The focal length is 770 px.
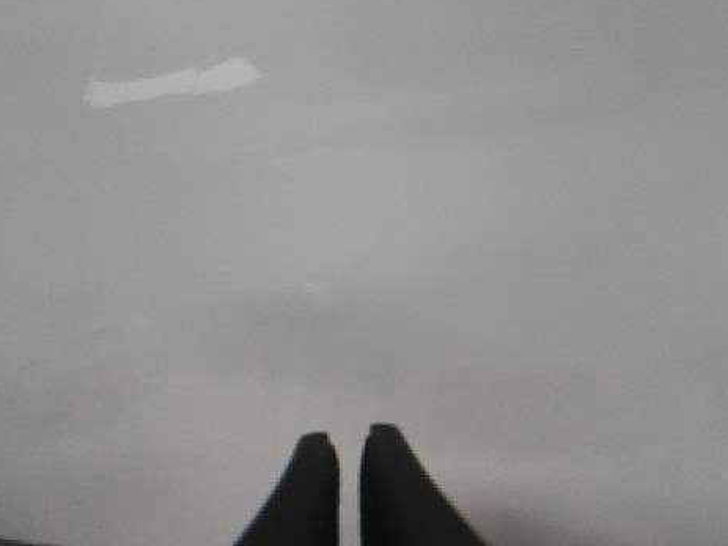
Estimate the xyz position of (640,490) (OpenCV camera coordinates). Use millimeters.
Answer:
(67, 52, 188)

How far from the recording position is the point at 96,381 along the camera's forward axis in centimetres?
23.1

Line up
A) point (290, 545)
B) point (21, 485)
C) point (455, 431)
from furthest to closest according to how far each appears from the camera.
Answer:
point (21, 485) → point (455, 431) → point (290, 545)

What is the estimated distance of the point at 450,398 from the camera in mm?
195

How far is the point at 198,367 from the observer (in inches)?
8.61

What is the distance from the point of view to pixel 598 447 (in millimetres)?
189

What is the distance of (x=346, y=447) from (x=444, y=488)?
0.095 metres

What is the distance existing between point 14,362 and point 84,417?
0.099 feet

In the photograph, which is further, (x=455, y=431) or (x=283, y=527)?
(x=455, y=431)

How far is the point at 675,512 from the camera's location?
0.186m

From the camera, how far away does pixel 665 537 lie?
0.187 m

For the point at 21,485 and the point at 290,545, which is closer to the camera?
the point at 290,545

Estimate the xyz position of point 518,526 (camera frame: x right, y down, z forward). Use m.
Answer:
(0.039, 0.064, 0.197)

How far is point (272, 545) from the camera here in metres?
0.082

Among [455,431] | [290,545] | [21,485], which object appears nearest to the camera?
[290,545]

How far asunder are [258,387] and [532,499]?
0.078 m

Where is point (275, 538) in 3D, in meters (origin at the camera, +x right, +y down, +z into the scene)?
(-0.010, 0.029, 0.083)

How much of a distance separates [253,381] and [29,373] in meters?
0.079

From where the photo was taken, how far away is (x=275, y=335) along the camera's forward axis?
0.685 ft

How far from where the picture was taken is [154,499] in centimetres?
23.4

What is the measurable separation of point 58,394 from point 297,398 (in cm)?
8.1

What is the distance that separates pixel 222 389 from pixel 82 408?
49mm
